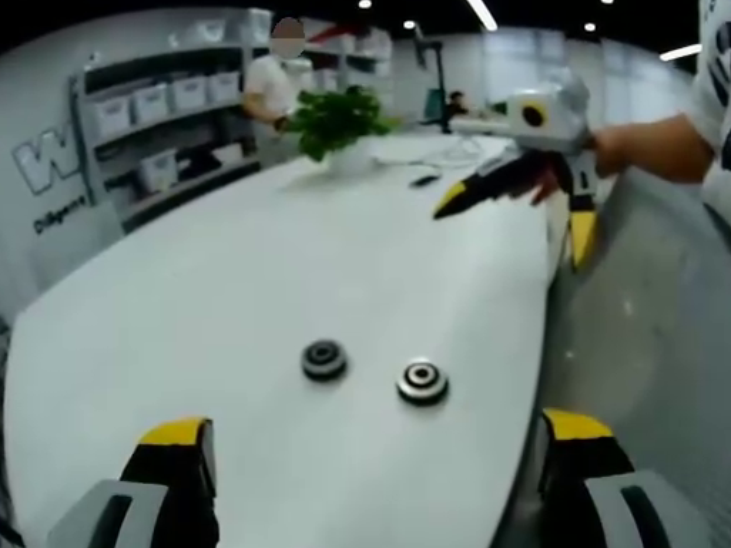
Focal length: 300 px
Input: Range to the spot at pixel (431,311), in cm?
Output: The camera is 33.6 cm from the spot at pixel (431,311).
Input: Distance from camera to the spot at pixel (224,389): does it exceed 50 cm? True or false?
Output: False
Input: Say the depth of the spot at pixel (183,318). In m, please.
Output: That's 0.376 m.
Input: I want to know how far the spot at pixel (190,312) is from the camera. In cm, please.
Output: Close to 38.7 cm.
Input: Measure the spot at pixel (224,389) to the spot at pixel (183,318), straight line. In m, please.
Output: I'd say 0.172 m.
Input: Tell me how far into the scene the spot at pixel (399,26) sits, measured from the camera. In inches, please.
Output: Estimated at 159.1 in.
